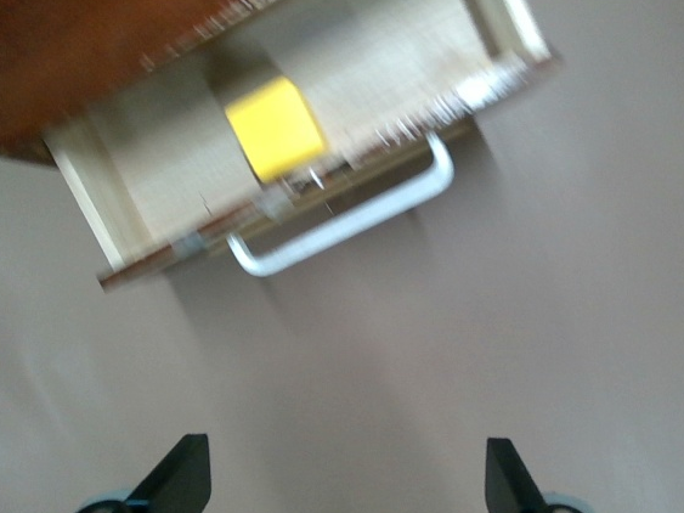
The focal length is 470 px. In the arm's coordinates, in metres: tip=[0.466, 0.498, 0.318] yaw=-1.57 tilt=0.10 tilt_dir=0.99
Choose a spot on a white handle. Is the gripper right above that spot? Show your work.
White handle: pixel (433, 181)
Going straight down, the gripper lands at: (395, 315)
Offset right in the picture ≈ 0.035 m
Offset up in the picture ≈ 0.118 m
Picture right, in the arm's axes = (cos(yaw), sin(yaw)) = (cos(-1.57), sin(-1.57)) = (0.001, -1.000)
Picture up, in the arm's axes = (-sin(yaw), cos(yaw)) = (1.000, 0.001)
Move = offset right × picture right + offset up × picture up = 0.035 × (0.001, -1.000) + 0.118 × (1.000, 0.001) = (0.118, -0.035) m
Goal = tip + move = (0.466, 0.498) + (0.118, -0.035) = (0.584, 0.463) m
Length of the move = √(0.118² + (-0.035)²) = 0.123 m
Lined up (within 0.02 m)? 0.123 ≥ 0.02, so no
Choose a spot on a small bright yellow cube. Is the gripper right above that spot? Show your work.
Small bright yellow cube: pixel (273, 123)
Going straight down, the gripper lands at: (395, 315)
Offset right in the picture ≈ -0.070 m
Offset up in the picture ≈ 0.152 m
Picture right, in the arm's axes = (cos(yaw), sin(yaw)) = (cos(-1.57), sin(-1.57)) = (0.001, -1.000)
Picture up, in the arm's axes = (-sin(yaw), cos(yaw)) = (1.000, 0.001)
Move = offset right × picture right + offset up × picture up = -0.070 × (0.001, -1.000) + 0.152 × (1.000, 0.001) = (0.152, 0.070) m
Goal = tip + move = (0.466, 0.498) + (0.152, 0.070) = (0.618, 0.568) m
Length of the move = √(0.152² + 0.070²) = 0.167 m
Lined up (within 0.02 m)? 0.167 ≥ 0.02, so no
